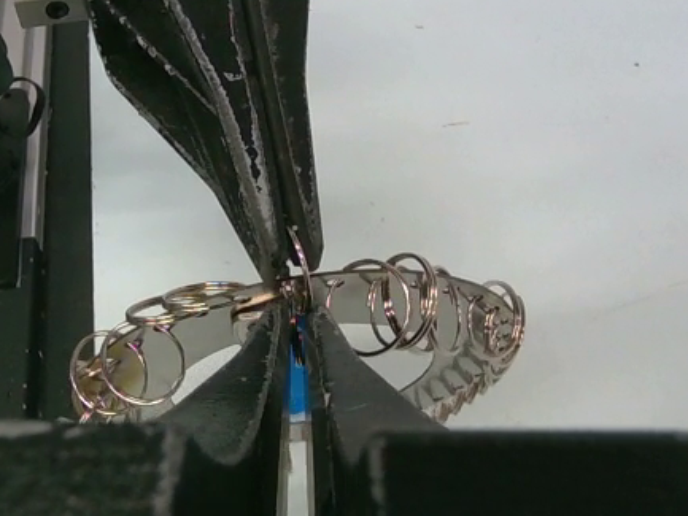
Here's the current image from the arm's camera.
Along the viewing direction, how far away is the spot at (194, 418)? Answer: around 0.080 m
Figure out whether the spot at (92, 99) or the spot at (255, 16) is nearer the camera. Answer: the spot at (255, 16)
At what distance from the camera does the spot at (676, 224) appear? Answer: around 0.517 m
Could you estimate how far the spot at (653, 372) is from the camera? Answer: around 0.438 m
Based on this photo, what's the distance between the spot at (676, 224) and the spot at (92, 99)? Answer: around 0.501 m
